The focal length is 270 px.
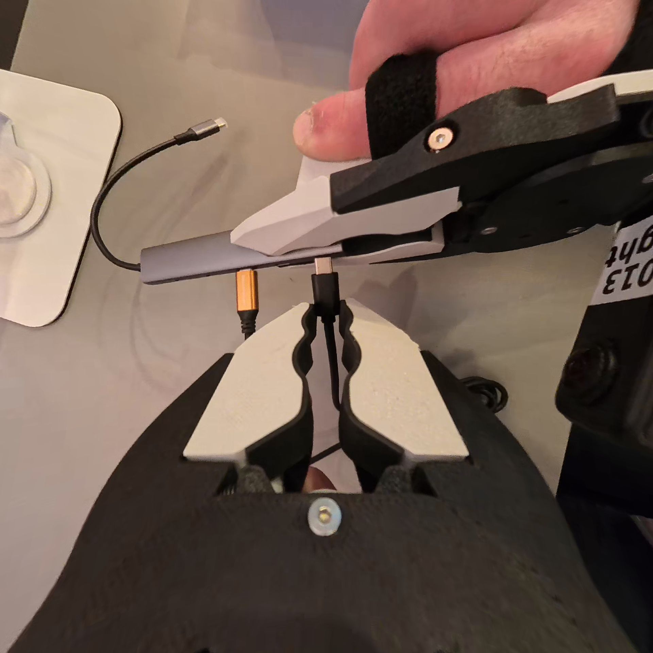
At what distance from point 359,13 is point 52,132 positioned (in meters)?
0.305

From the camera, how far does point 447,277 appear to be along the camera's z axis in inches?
9.09

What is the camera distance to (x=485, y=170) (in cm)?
7.5

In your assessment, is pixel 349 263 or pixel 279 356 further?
pixel 349 263

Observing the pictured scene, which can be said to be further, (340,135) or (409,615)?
(340,135)

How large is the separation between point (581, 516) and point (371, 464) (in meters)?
0.351

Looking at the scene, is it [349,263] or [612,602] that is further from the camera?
[612,602]

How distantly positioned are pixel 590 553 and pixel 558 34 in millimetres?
391

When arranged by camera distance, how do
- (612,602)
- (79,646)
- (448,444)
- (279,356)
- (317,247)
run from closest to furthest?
(79,646) < (448,444) < (279,356) < (317,247) < (612,602)

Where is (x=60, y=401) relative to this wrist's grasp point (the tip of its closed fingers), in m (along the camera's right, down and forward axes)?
(-0.247, 0.080, 0.111)

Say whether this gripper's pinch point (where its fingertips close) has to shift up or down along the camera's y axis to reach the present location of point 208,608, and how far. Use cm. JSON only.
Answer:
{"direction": "down", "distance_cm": 5.1}

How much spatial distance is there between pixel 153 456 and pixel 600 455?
0.380 m

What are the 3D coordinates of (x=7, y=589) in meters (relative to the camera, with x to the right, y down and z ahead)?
(-0.292, 0.241, 0.251)

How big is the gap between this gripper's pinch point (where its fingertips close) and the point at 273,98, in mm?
229

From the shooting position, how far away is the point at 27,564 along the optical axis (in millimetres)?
251

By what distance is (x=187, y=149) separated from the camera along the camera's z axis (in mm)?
253

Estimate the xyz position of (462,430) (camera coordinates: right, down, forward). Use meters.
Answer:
(0.034, 0.026, 0.068)

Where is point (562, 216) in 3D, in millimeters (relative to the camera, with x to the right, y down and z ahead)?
(86, -40, 100)

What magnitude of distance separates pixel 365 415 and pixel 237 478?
0.034 m

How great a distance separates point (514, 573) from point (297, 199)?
11.3 centimetres

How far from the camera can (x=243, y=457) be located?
63 mm

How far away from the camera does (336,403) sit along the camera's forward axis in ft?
0.571

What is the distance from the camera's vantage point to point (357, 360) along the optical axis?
0.092m

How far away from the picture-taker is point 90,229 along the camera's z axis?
0.822 feet

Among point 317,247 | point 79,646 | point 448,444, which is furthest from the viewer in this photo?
point 317,247

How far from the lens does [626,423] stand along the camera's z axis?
0.248 feet

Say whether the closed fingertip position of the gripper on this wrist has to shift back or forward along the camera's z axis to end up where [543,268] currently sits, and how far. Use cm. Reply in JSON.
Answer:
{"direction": "forward", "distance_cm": 8.2}
